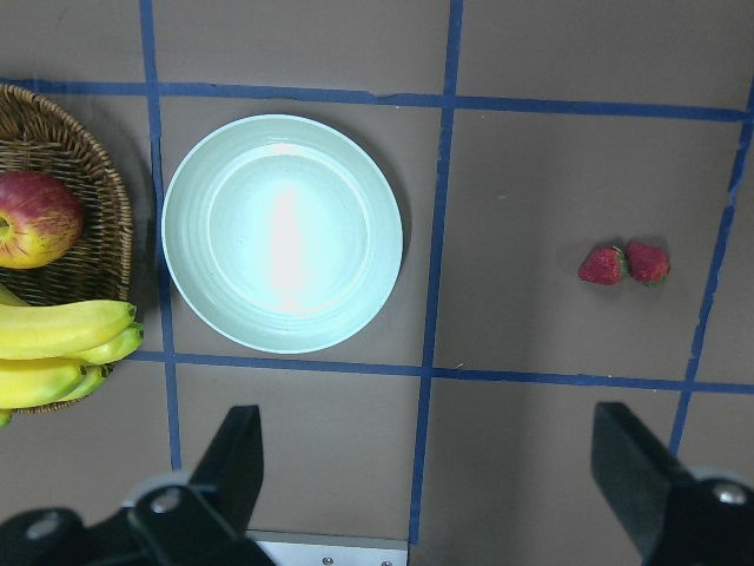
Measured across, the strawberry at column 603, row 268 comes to 3.4 centimeters.
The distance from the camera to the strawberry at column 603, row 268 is 45.0 centimeters.
